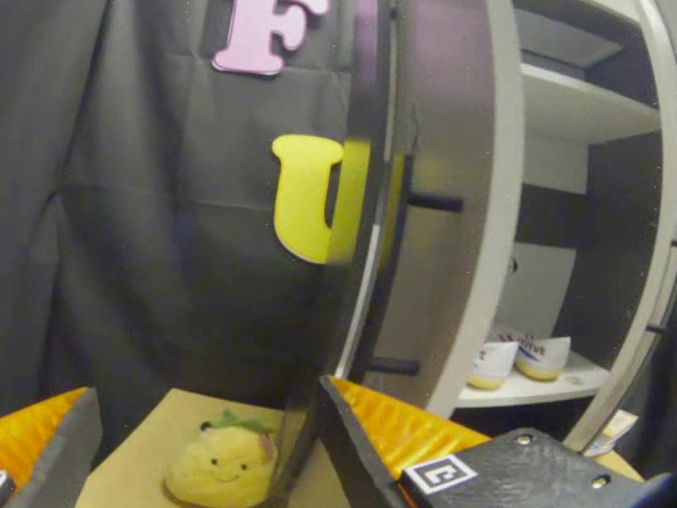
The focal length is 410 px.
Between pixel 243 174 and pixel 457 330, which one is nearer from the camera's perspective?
pixel 457 330

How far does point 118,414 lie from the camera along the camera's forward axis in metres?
1.006

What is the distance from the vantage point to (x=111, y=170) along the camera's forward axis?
907 mm

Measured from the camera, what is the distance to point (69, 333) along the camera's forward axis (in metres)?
0.937

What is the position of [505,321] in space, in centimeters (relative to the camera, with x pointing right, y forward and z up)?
(36.9, 80.3, -17.1)

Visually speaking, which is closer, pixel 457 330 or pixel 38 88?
pixel 457 330

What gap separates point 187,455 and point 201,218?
2.158ft

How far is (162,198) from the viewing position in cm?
95.8

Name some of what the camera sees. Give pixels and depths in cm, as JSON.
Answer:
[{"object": "yellow plush toy", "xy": [224, 468], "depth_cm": 60.9}]

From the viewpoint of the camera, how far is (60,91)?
0.773 metres

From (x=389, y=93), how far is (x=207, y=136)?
2.231ft

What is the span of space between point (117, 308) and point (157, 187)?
0.403 m

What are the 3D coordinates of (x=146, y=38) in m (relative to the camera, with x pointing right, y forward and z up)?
(-0.503, 0.878, 0.691)

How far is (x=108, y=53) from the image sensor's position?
863mm

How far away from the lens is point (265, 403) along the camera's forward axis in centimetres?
112.2

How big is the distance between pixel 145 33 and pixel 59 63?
0.277 meters

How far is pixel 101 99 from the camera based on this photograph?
877mm

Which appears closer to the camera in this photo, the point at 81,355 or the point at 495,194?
the point at 495,194
